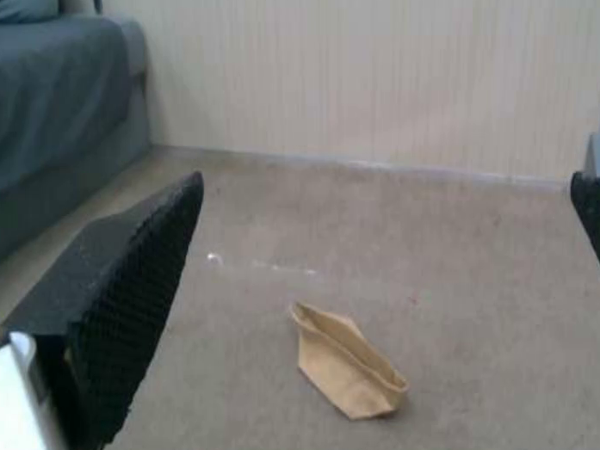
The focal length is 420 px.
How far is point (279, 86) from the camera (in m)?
1.137
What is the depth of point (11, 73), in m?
0.767
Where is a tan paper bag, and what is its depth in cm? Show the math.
Position in the image: (347, 363)
Opposite edges: (292, 307), (387, 414)
Size in pixels = √((387 - 292)² + (414 - 307)²) = 143 px
Real size ≈ 21.0 cm
Distance from the camera = focal length × real size / size in pixels = 420 × 21.0 / 143 = 61.7 cm
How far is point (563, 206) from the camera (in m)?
0.992
